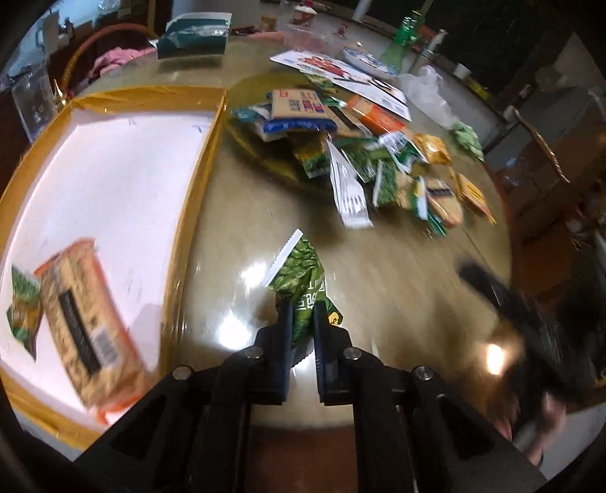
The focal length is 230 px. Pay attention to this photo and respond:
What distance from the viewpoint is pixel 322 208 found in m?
0.245

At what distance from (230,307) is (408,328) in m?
0.173

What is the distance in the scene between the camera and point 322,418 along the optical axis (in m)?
0.153

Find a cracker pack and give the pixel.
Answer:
(89, 322)

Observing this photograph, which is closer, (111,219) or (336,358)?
(336,358)

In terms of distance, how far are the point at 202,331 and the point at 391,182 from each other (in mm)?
225

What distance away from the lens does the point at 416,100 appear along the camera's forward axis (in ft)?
1.493

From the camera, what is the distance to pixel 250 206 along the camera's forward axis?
22.1 cm

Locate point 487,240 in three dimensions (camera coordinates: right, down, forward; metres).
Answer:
(0.343, -0.018, 0.327)

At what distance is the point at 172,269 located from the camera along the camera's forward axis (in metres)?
0.106

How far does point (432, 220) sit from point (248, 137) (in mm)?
230

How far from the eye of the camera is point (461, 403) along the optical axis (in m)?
0.047

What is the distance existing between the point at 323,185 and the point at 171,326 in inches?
7.49

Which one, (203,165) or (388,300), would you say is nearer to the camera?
(203,165)

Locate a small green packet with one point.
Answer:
(25, 303)

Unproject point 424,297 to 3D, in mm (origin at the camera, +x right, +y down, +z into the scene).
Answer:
(140, 53, 233)

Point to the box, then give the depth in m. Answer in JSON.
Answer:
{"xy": [197, 182], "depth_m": 0.140}

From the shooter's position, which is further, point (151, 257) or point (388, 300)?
point (388, 300)

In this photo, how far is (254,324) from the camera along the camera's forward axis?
0.175 metres

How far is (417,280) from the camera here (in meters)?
0.240
